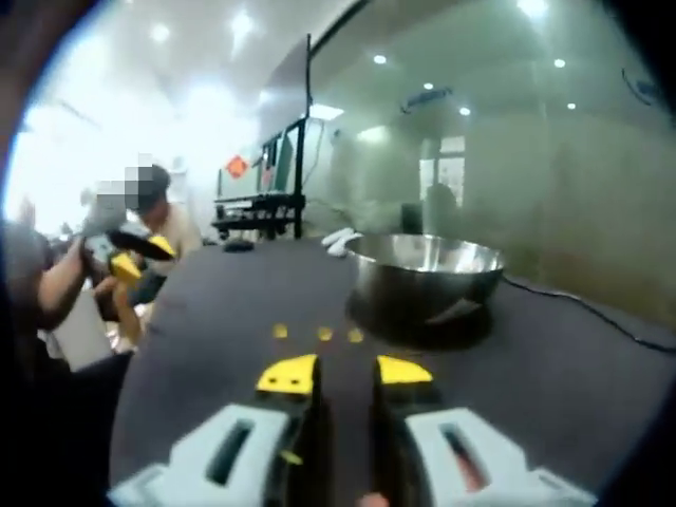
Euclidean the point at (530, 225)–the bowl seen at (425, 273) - 17.2 in
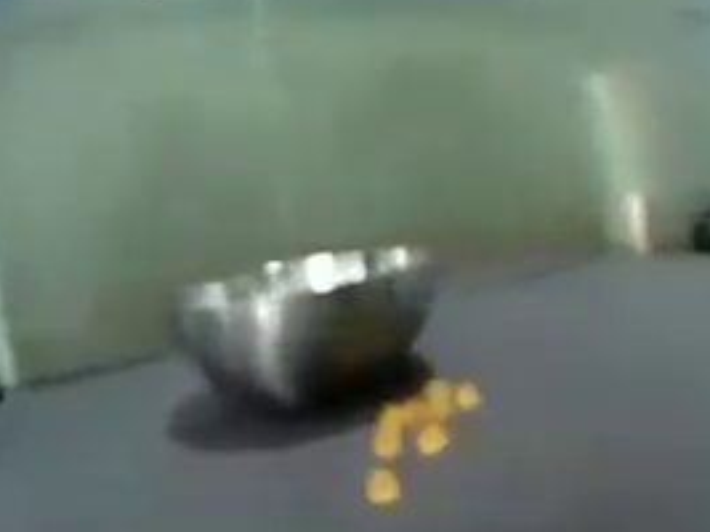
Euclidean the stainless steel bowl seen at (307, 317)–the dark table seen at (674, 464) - 8.0 in
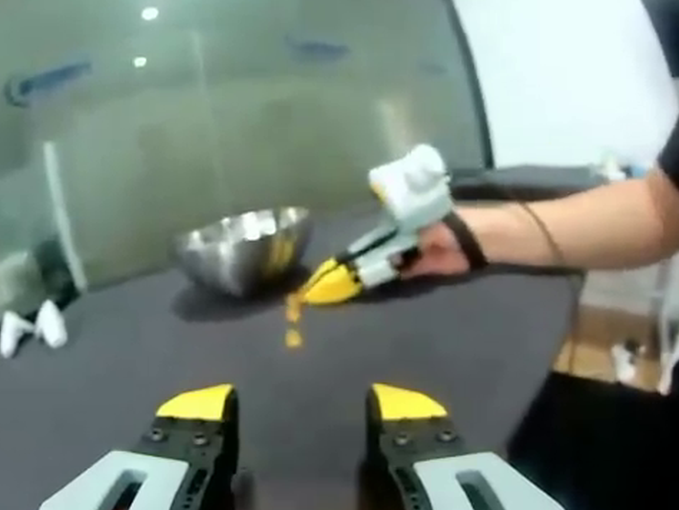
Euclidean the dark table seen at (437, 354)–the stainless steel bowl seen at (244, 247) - 8.4 in
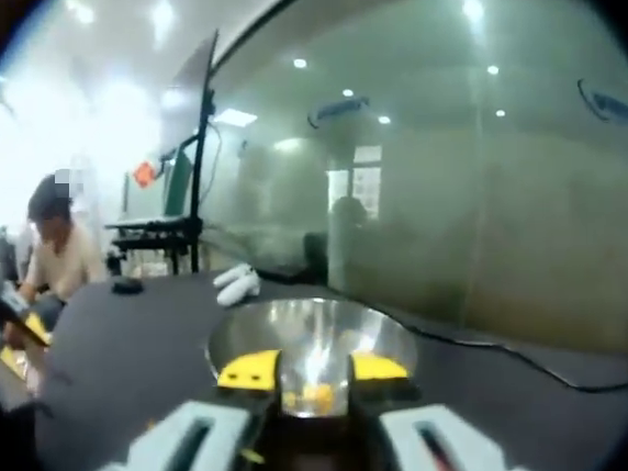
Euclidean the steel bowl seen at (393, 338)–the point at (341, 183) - 18.8 in
